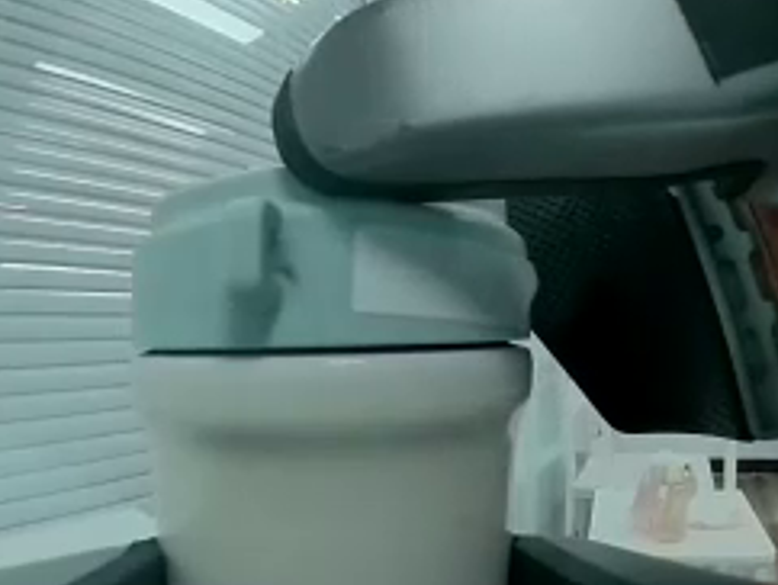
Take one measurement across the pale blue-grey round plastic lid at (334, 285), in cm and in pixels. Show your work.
Physical size ≈ 2.1 cm
Endpoints: (334, 197), (334, 355)
Size in the image = 355 - 197 = 158 px
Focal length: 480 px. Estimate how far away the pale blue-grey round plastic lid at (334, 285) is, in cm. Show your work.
Depth = focal length × physical size / size in the image = 480 × 2.1 / 158 = 6.4 cm
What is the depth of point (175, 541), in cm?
7.5
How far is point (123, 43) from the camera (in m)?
0.457
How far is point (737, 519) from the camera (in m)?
0.885
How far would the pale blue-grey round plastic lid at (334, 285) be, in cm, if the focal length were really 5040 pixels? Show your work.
Depth = focal length × physical size / size in the image = 5040 × 2.1 / 158 = 67.0 cm
